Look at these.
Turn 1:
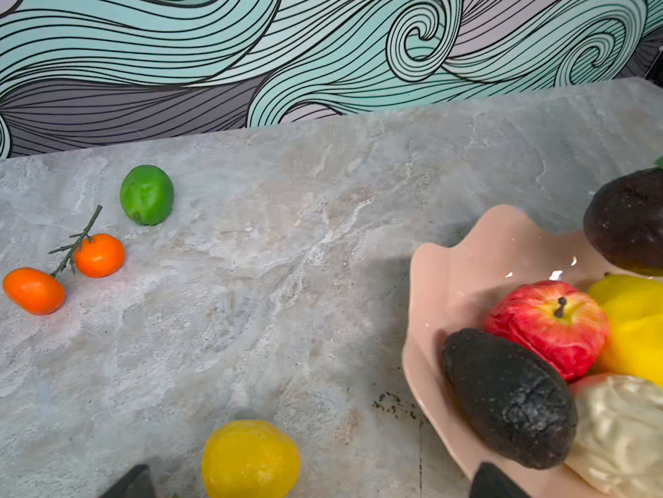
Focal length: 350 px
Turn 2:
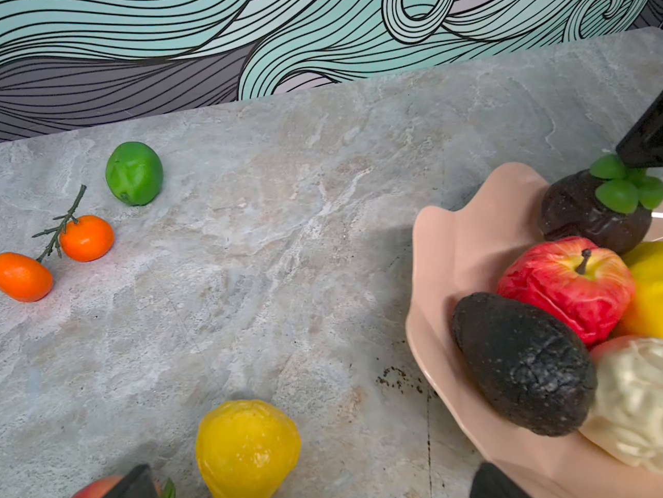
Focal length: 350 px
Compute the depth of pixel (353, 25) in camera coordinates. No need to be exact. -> 52 centimetres
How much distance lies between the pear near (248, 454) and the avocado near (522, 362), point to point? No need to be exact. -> 14 centimetres
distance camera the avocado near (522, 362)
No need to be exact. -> 17 centimetres
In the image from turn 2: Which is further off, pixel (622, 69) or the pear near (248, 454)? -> Pixel (622, 69)
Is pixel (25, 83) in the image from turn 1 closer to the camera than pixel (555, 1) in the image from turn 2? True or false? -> True
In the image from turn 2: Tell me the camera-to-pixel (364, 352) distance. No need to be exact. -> 25 centimetres
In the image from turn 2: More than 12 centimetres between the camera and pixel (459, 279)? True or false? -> True
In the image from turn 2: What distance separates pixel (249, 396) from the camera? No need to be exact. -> 23 centimetres
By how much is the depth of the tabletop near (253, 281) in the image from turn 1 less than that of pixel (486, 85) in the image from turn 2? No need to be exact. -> 19 centimetres
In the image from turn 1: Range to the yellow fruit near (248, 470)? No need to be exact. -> 18 centimetres
